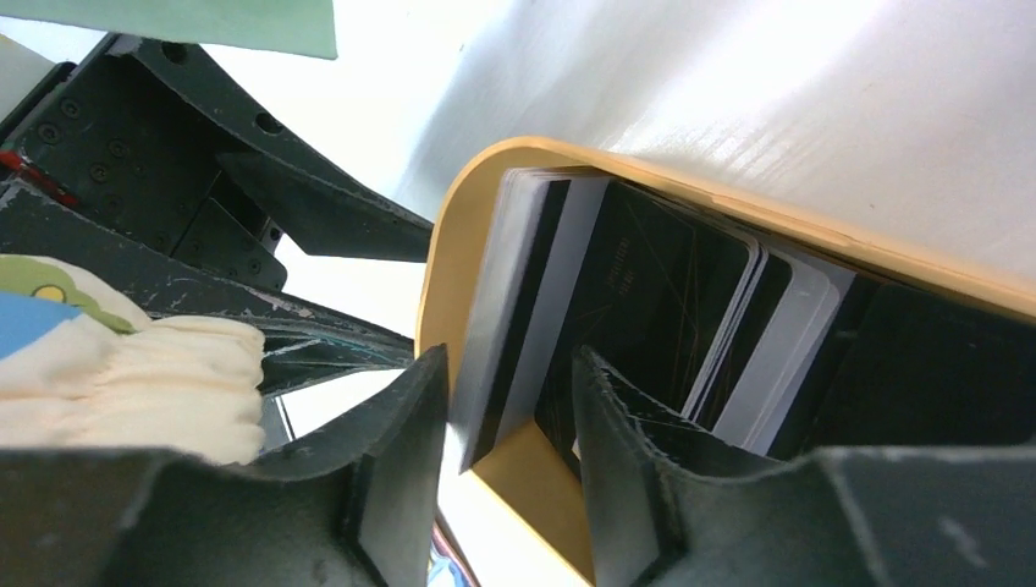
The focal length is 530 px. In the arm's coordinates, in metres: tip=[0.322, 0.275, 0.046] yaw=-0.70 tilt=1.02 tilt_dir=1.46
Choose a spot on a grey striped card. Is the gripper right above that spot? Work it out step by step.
Grey striped card: at (519, 306)
Where the gripper would land: (541, 347)
Gap right in the image: about -0.001 m
Gap up in the image: about 0.014 m
Image right, in the arm's axes = (cos(yaw), sin(yaw)) = (cos(-0.70), sin(-0.70)) = (0.765, -0.644)
Image up, in the arm's axes = (-sin(yaw), cos(yaw)) = (0.644, 0.765)
Move = gap right * image right + gap up * image up = -0.001 * (0.765, -0.644) + 0.014 * (0.644, 0.765) = (0.008, 0.011) m
Target = tip + move = (0.322, 0.275) + (0.008, 0.011) = (0.330, 0.286) m
Length of the move = sqrt(0.008^2 + 0.011^2) = 0.014 m
Lined up (within 0.02 m)? 0.014 < 0.02, so yes
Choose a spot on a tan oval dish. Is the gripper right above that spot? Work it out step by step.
Tan oval dish: at (442, 263)
Where the gripper would land: (541, 347)
Gap right in the image: about -0.030 m
Gap up in the image: about 0.025 m
Image right, in the arm's axes = (cos(yaw), sin(yaw)) = (cos(-0.70), sin(-0.70)) = (0.765, -0.644)
Image up, in the arm's axes = (-sin(yaw), cos(yaw)) = (0.644, 0.765)
Move = gap right * image right + gap up * image up = -0.030 * (0.765, -0.644) + 0.025 * (0.644, 0.765) = (-0.007, 0.038) m
Target = tip + move = (0.322, 0.275) + (-0.007, 0.038) = (0.315, 0.313) m
Length of the move = sqrt((-0.007)^2 + 0.038^2) = 0.039 m
Lined up (within 0.02 m)? 0.039 >= 0.02, so no
